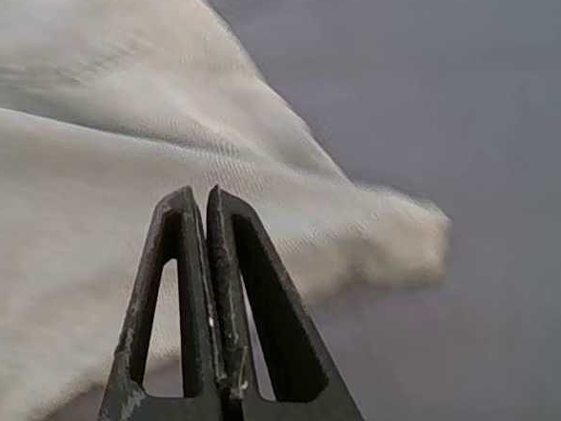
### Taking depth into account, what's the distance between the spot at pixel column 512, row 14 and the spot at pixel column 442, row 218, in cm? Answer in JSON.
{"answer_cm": 22.7}

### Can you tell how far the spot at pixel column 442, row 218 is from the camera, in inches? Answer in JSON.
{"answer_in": 16.3}

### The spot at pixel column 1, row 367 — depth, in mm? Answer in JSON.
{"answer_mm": 338}

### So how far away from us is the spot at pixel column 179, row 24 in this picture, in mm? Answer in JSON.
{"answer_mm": 461}

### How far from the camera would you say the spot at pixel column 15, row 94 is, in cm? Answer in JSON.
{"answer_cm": 40.5}

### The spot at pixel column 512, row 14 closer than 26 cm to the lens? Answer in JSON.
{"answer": false}

